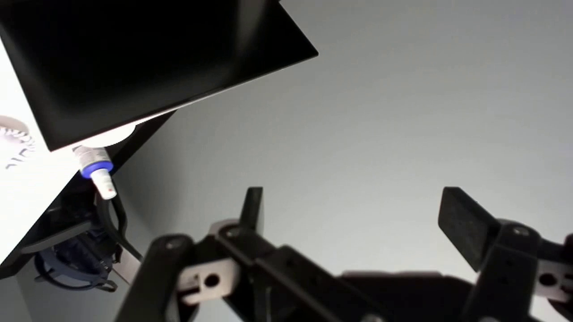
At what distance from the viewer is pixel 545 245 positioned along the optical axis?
113mm

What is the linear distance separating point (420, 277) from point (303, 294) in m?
0.037

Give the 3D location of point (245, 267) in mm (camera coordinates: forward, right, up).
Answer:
(99, -13, -32)

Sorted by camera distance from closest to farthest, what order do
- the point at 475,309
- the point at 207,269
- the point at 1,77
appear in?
the point at 475,309, the point at 207,269, the point at 1,77

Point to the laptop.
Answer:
(148, 58)

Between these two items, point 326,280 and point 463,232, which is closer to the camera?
point 326,280

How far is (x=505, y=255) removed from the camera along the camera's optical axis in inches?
3.77

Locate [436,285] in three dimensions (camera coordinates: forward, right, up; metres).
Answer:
(0.094, 0.042, -0.035)

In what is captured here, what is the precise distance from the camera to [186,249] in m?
0.106

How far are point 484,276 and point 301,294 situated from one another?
0.049m

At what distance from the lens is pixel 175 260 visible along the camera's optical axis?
0.327ft

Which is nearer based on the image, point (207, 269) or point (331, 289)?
point (331, 289)

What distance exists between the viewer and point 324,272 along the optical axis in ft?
0.293

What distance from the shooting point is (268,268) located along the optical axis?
0.295 feet

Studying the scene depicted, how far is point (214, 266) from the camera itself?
0.112m

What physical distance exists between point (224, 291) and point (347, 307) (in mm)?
57

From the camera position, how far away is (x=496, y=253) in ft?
0.318
